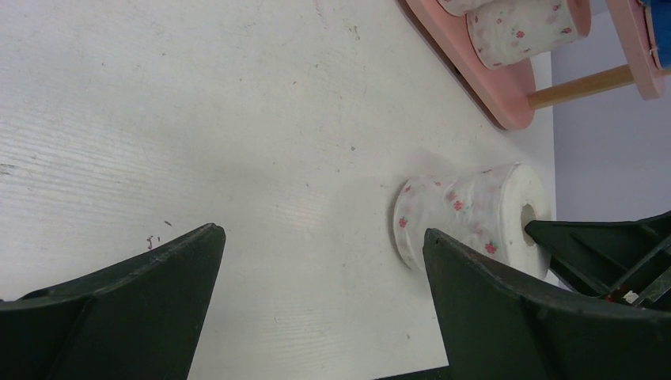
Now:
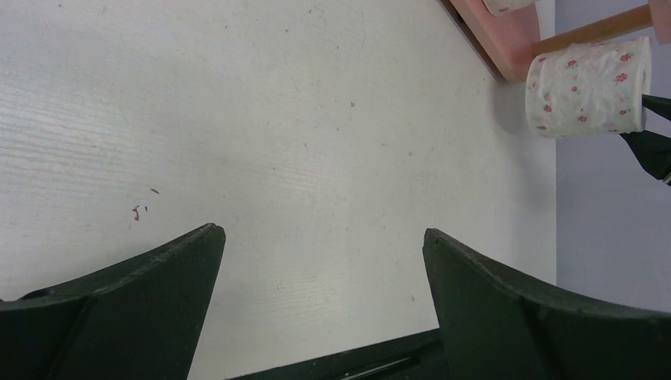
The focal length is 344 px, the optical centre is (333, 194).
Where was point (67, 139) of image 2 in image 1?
[96, 175]
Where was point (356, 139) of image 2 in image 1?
[355, 180]
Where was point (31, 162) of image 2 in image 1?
[64, 195]
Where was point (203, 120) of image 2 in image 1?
[215, 161]
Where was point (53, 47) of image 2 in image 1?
[93, 98]
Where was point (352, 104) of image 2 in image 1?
[353, 148]
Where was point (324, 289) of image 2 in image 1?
[319, 322]
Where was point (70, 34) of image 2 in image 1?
[108, 87]
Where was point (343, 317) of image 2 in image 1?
[337, 351]
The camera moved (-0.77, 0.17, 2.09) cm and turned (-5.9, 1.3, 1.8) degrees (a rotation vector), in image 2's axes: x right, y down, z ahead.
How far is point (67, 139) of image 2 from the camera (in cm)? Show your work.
Same point in image 1: (96, 175)
Lens distortion: small
Corrected for the turn = (96, 175) rotated by (5.9, -1.3, -1.8) degrees = (81, 146)
Shift in x = 81 − 67 = 14 px
Pixels from centre = 81 − 333 = -252 px
Depth = (focal length × move right − pixels from centre × move ahead) ÷ shift = (344 × (-0.77) − (-252) × 2.09) ÷ 14 = (-264.88 − (-526.68)) ÷ 14 = 261.8 ÷ 14 = 18.7 cm
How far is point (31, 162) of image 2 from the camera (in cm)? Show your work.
Same point in image 1: (64, 195)
Lens distortion: small
Corrected for the turn = (64, 195) rotated by (5.9, -1.3, -1.8) degrees = (50, 168)
Shift in x = 50 − 31 = 19 px
Pixels from centre = 50 − 333 = -283 px
Depth = (focal length × move right − pixels from centre × move ahead) ÷ shift = (344 × (-0.77) − (-283) × 2.09) ÷ 19 = (-264.88 − (-591.47)) ÷ 19 = 326.59 ÷ 19 = 17.2 cm
